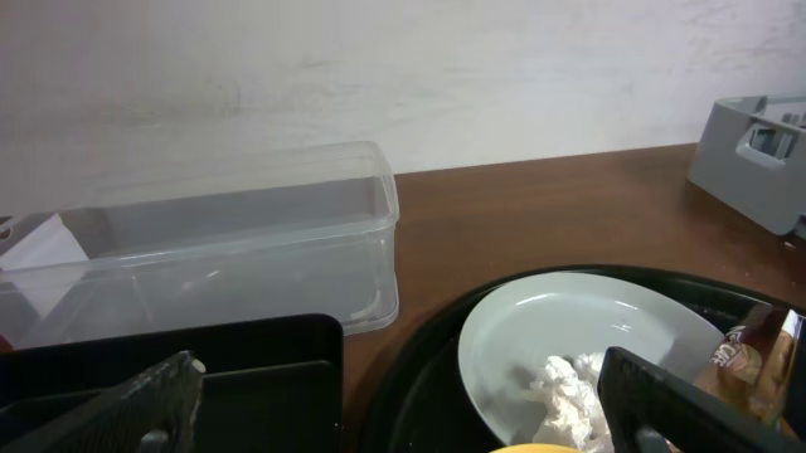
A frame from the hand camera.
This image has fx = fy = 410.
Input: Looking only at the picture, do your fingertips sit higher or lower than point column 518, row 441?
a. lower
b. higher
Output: b
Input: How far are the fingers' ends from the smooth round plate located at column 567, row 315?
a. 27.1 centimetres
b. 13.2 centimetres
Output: a
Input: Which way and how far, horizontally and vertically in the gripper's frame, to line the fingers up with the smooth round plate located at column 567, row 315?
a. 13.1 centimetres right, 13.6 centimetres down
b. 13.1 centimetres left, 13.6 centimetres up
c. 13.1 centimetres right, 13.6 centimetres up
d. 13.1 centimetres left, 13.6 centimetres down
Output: a
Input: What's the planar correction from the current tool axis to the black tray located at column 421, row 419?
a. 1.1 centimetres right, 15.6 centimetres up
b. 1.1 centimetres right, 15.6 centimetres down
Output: b
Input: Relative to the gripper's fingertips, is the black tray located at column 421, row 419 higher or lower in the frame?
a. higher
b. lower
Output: b
